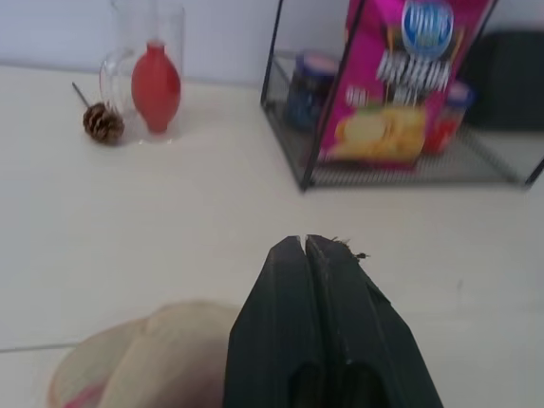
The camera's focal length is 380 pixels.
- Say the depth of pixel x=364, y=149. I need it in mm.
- 387 millimetres
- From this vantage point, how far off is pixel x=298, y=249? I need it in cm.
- 8.6 centimetres
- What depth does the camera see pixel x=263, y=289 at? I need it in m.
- 0.074 metres
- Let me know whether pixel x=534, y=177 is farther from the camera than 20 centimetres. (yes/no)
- yes
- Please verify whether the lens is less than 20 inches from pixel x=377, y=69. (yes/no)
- yes
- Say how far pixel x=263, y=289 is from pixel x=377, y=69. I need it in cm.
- 31.7 centimetres
